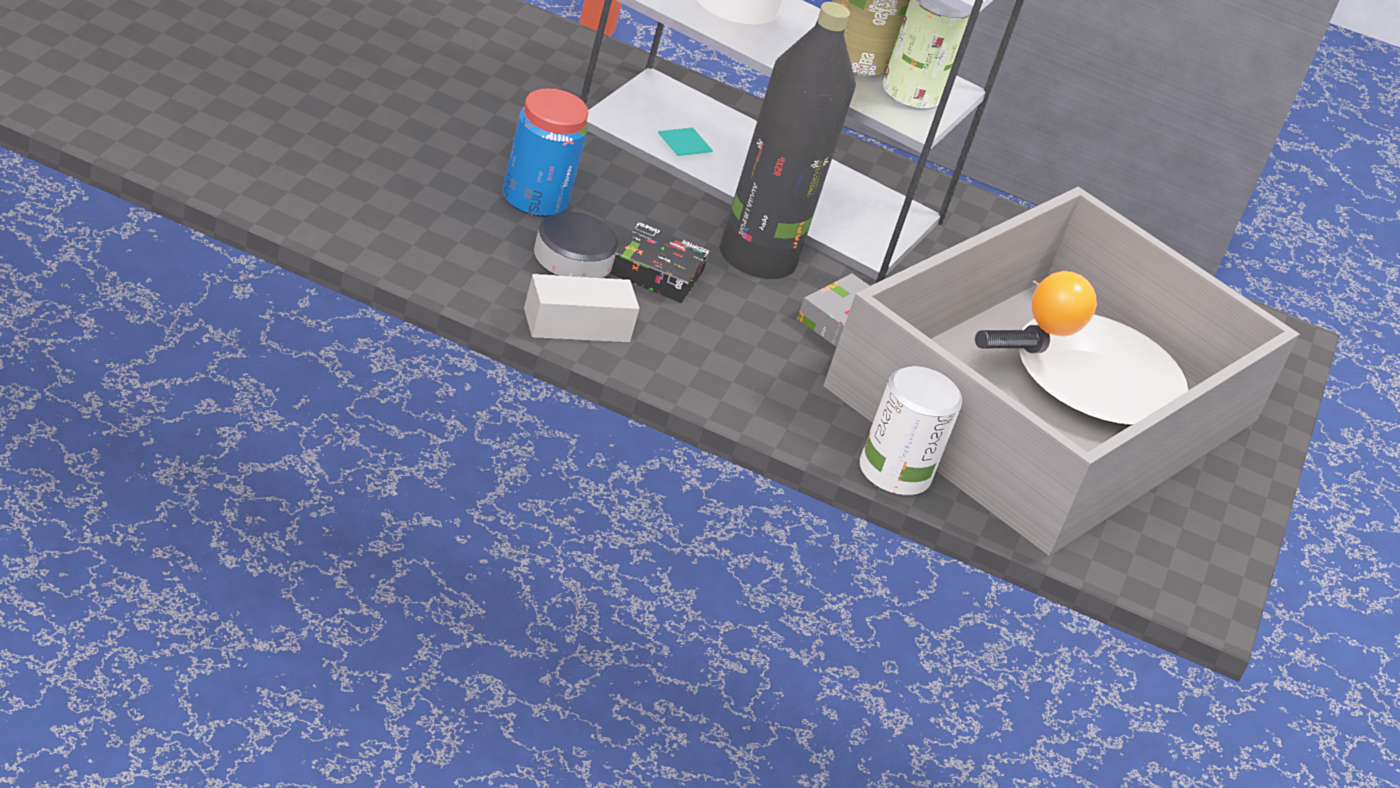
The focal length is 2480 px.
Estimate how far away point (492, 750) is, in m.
3.121
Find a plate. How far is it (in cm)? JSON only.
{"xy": [1107, 371], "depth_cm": 267.9}
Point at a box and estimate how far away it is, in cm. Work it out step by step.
Pixel: (659, 262)
Opposite edges: (621, 246), (697, 277)
Apparent size = √((697 − 621)² + (277 − 246)²) = 82 px
True size ≈ 8.7 cm
Depth = focal length × true size / apparent size = 2480 × 8.7 / 82 = 263.1 cm
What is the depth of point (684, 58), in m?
4.593
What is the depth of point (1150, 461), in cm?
248.4
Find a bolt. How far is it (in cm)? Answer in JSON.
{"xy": [1014, 339], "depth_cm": 260.1}
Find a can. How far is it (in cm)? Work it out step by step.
Pixel: (910, 430)
Opposite edges: (888, 491), (933, 370)
Apparent size = √((933 − 888)² + (491 − 370)²) = 129 px
True size ≈ 12.6 cm
Depth = focal length × true size / apparent size = 2480 × 12.6 / 129 = 242.2 cm
